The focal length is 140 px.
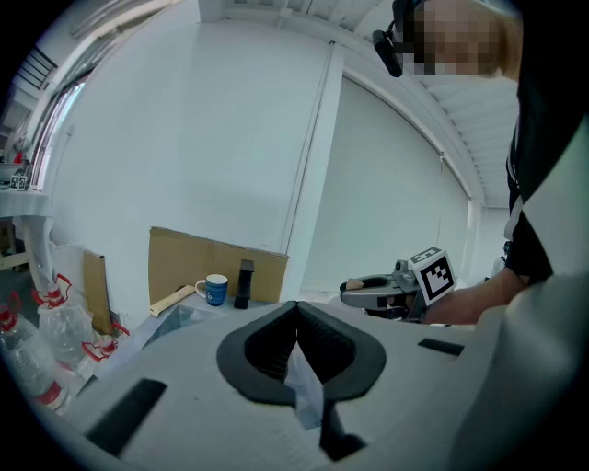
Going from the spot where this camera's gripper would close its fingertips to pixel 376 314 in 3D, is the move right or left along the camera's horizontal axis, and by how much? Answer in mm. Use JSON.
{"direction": "right", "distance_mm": 150}

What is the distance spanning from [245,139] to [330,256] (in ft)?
2.63

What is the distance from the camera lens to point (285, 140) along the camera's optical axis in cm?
56.4

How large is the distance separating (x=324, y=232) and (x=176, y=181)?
2.684 feet

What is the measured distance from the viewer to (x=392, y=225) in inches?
39.55

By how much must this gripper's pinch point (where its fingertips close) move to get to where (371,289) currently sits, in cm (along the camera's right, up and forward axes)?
(12.4, -4.2, 10.1)

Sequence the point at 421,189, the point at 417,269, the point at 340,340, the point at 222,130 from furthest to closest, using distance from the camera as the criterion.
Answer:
the point at 421,189 → the point at 222,130 → the point at 417,269 → the point at 340,340

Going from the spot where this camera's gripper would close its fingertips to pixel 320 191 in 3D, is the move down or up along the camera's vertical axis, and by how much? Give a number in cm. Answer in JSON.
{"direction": "up", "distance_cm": 24.1}

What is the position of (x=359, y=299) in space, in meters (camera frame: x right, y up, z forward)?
(0.109, -0.110, 0.208)

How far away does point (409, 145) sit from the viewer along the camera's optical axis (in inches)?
41.40

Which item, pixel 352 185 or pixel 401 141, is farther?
pixel 401 141

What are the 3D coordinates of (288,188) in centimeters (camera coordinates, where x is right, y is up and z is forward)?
(-2.6, 19.9, 58.4)

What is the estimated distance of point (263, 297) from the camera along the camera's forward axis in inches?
21.90

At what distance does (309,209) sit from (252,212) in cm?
24.2

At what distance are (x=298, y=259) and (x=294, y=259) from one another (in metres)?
0.02

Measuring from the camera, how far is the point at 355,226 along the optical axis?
35.68 inches

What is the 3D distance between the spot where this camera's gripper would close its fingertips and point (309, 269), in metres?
0.77

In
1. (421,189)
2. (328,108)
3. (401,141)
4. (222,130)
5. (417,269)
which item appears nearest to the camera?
(417,269)

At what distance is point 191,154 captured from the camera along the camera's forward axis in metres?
0.47

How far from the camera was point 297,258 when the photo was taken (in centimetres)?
59.6

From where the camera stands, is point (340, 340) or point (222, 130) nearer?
point (340, 340)

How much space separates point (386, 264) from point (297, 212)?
93.9 cm

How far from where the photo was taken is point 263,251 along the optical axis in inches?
21.76

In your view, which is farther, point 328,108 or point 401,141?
point 401,141

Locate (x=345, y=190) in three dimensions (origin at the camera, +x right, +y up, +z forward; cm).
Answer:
(33.9, 28.6, 86.9)

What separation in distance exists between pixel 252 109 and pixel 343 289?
2.616 feet

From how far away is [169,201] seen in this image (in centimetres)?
46.1
